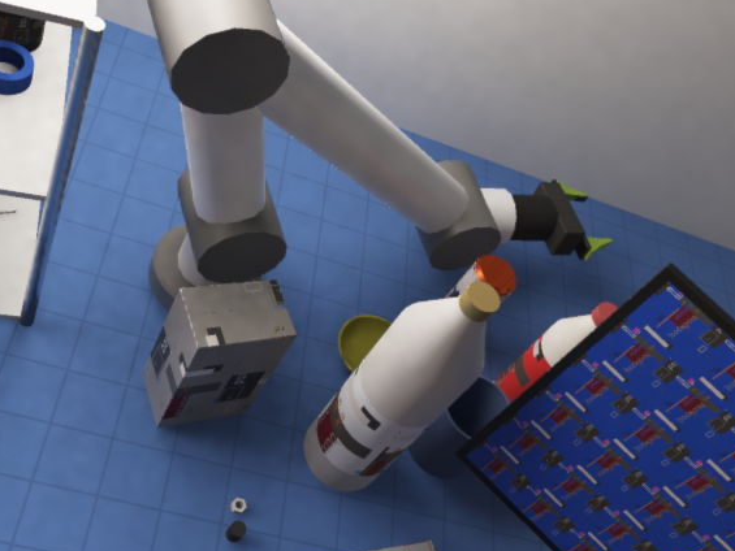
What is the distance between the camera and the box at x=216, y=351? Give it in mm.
807

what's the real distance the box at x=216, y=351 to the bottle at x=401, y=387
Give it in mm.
165

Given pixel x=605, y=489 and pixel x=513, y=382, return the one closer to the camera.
pixel x=605, y=489

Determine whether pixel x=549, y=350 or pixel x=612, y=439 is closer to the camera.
pixel x=612, y=439

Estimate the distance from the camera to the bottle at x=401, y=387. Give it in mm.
797

